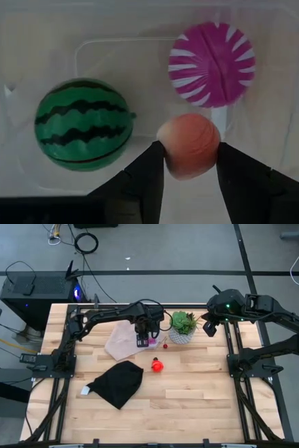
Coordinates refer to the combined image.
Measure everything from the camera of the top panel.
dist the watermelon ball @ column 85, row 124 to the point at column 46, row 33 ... 3.7 inches.
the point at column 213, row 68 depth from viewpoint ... 4.6 inches.
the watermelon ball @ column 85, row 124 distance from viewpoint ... 4.8 inches.
